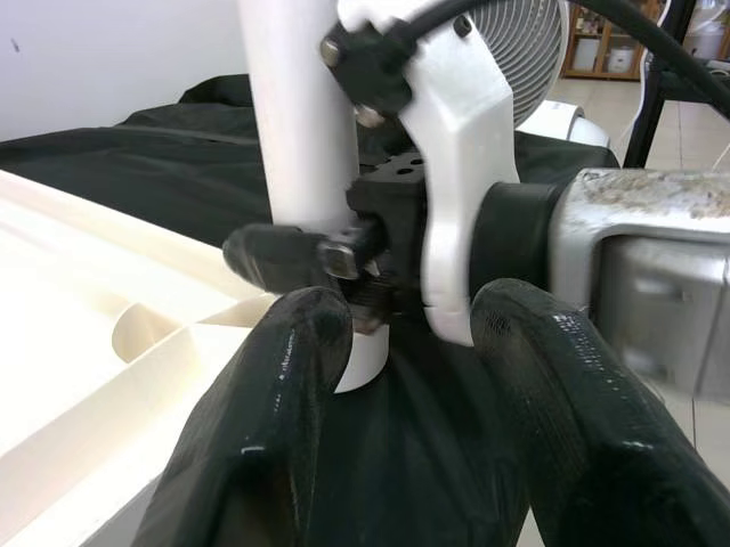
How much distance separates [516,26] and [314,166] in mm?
455

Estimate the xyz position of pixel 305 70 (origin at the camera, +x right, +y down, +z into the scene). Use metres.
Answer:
(-0.021, -0.066, 0.153)

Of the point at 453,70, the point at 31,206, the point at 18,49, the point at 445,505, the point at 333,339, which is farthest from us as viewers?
the point at 18,49

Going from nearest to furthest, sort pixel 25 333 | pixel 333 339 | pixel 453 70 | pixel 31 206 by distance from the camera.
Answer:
pixel 333 339 → pixel 453 70 → pixel 25 333 → pixel 31 206

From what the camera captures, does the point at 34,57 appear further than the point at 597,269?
Yes

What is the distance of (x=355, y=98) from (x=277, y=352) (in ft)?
0.316

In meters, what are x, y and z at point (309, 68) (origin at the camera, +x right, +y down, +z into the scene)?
(-0.020, -0.066, 0.152)

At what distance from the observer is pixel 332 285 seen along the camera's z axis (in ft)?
0.550

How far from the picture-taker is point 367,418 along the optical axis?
0.198m

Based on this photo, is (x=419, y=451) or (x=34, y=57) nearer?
(x=419, y=451)

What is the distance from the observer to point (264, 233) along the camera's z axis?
0.602 ft

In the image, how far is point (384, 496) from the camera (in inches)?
6.68

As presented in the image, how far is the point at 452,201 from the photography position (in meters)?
0.135

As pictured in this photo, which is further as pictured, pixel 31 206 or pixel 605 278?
pixel 31 206

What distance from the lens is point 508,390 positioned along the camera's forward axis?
0.274 feet

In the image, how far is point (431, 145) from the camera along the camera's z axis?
0.427 ft

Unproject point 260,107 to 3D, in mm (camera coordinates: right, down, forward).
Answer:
(-40, -59, 169)

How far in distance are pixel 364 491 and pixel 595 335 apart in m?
0.131

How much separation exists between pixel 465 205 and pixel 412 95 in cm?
3.4

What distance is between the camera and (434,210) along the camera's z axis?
13.9 cm

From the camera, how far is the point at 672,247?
0.352 feet

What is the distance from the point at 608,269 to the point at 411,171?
0.068 metres

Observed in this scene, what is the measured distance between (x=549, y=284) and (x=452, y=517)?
9.4cm
